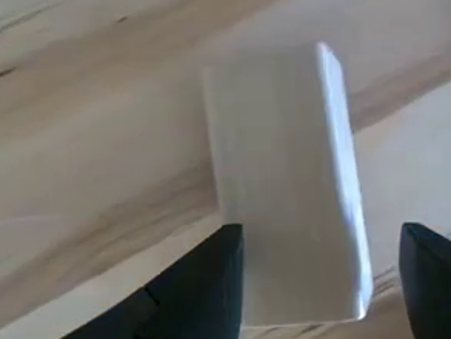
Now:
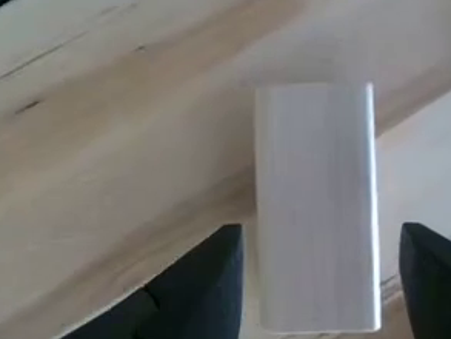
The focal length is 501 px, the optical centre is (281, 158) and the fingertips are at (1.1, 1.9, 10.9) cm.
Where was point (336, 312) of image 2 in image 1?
[321, 303]
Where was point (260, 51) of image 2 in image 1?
[252, 28]
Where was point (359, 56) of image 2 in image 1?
[355, 37]
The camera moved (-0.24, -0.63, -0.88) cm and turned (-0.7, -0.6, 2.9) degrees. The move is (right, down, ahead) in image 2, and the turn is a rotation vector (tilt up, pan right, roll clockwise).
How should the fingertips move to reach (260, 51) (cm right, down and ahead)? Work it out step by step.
In image 1: (252, 28)
Lens distortion: small
With the camera's turn undone = (252, 28) rotated by (0.7, 0.6, -2.9) degrees = (250, 23)
Parallax in y = 23 - 51 = -28 px
Pixels from centre = 23 - 158 = -135 px
Depth = (focal length * move down - pixels from centre * move ahead) / parallax = (501 * (-0.63) - (-135) * (-0.88)) / (-28) = (-315.63 - 118.8) / (-28) = -434.43 / (-28) = 15.5 cm
Right of the camera = (x - centre x) * depth / focal length = (260 - 281) * 15.5 / 501 = -0.6 cm
Down from the camera = (y - centre y) * depth / focal length = (51 - 158) * 15.5 / 501 = -3.3 cm
From the fingertips = (right, down, depth) - fingertips = (-0.6, -3.3, 15.5) - (1.1, 1.9, 10.9) = (-1.7, -5.2, 4.6) cm
Between the fingers? no
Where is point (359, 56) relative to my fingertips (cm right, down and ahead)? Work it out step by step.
In image 1: (355, 37)
Lens distortion: small
With the camera's turn undone = (355, 37) rotated by (0.7, 0.6, -2.9) degrees = (354, 27)
Parallax in y = 27 - 56 = -29 px
Pixels from centre = 27 - 158 = -131 px
Depth = (focal length * move down - pixels from centre * move ahead) / parallax = (501 * (-0.63) - (-131) * (-0.88)) / (-29) = (-315.63 - 115.28) / (-29) = -430.91 / (-29) = 14.9 cm
Right of the camera = (x - centre x) * depth / focal length = (359 - 281) * 14.9 / 501 = 2.3 cm
Down from the camera = (y - centre y) * depth / focal length = (56 - 158) * 14.9 / 501 = -3.0 cm
From the fingertips = (right, down, depth) - fingertips = (2.3, -3.0, 14.9) - (1.1, 1.9, 10.9) = (1.2, -4.9, 4.0) cm
Between the fingers? no
